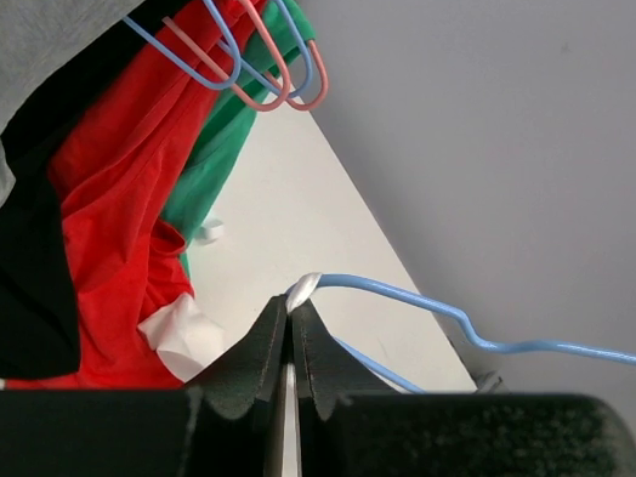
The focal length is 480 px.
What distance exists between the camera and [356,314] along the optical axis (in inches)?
26.02

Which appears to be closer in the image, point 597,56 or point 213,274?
point 213,274

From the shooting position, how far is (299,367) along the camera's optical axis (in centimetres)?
9.0

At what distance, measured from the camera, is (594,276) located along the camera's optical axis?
25.95 inches

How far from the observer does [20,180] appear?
0.332m

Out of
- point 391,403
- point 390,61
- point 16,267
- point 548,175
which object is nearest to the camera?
point 391,403

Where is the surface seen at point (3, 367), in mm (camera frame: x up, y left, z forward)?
(-105, 257, 370)

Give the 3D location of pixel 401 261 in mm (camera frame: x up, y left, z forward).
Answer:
(-41, -145, 844)

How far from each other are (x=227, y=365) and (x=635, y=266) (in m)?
0.683

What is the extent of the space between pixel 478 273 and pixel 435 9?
0.400m

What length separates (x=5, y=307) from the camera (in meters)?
0.350

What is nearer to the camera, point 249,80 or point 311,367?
point 311,367

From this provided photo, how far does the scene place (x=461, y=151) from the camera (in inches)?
28.71

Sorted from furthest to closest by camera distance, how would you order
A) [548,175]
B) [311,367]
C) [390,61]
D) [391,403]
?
[390,61]
[548,175]
[311,367]
[391,403]

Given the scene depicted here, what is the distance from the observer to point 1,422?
0.104ft

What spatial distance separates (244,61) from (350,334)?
1.406 feet

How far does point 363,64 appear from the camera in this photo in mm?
792

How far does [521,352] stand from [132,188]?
62.6 cm

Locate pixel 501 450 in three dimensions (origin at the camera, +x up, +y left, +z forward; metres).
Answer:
(-0.014, -0.012, 0.032)

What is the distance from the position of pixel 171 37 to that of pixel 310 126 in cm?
52.4

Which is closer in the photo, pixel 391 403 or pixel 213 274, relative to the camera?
pixel 391 403

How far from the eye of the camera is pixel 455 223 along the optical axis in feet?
2.516

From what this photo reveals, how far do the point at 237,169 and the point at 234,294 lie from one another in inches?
7.25
